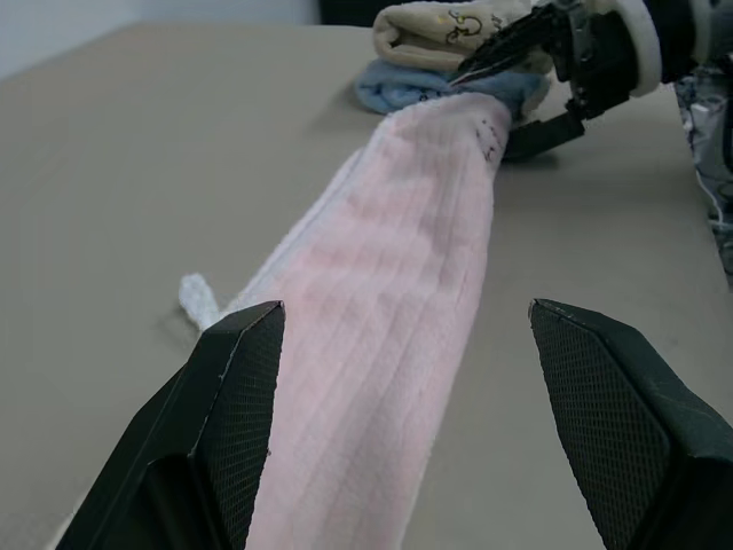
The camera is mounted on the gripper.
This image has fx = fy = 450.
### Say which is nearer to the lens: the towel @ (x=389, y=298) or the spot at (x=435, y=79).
the towel @ (x=389, y=298)

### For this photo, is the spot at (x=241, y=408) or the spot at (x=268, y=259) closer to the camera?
the spot at (x=241, y=408)

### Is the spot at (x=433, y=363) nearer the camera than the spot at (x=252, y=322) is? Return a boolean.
false

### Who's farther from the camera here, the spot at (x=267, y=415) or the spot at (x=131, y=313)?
the spot at (x=131, y=313)

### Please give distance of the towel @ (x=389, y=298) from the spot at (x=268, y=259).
3.2 inches

